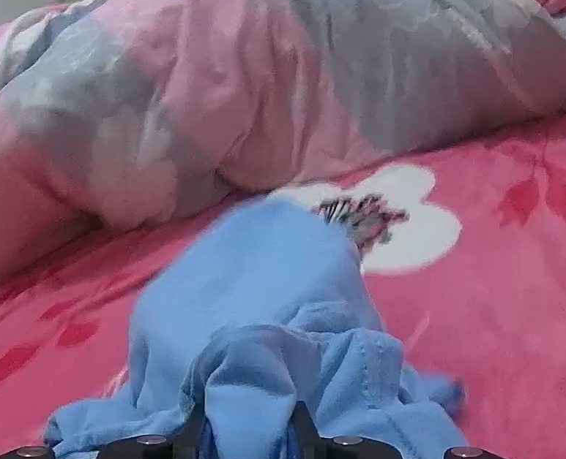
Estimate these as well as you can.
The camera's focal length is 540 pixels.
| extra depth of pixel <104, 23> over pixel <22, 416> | 17.8 centimetres |
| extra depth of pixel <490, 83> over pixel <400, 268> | 10.8 centimetres |
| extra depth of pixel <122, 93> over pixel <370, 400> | 36.0 centimetres |
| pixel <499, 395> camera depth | 23.4 centimetres |
